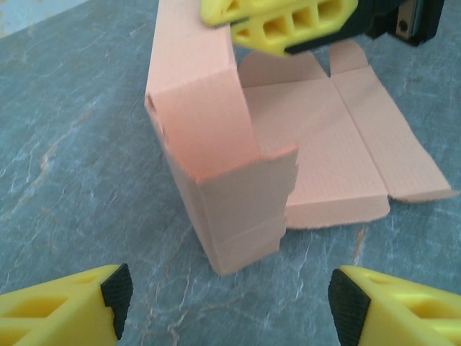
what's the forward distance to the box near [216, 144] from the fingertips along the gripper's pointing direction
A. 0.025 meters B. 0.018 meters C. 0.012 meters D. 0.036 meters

D

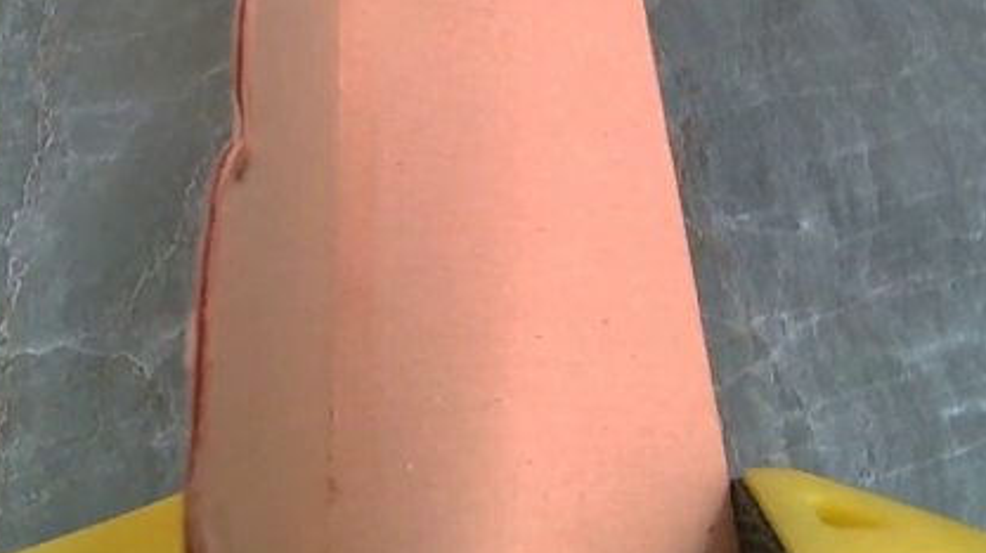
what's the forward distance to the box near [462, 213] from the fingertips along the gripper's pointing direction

0.013 meters

